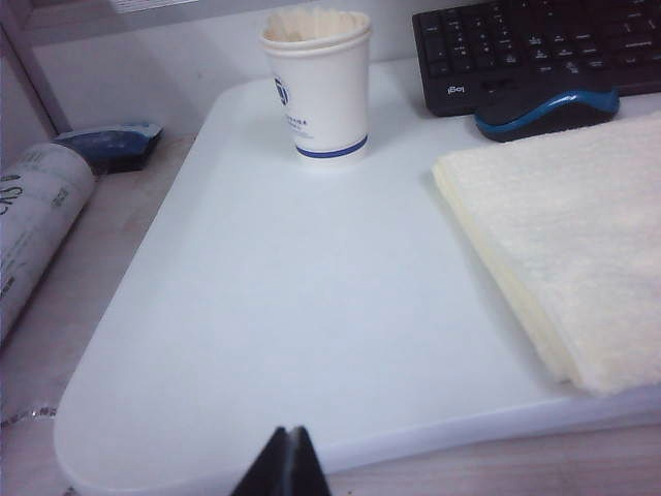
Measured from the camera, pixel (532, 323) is 0.187 meters away.
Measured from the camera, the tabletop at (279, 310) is 0.227 meters away.
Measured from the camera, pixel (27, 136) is 0.523 meters away.
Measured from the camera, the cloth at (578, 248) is 0.215 meters away.
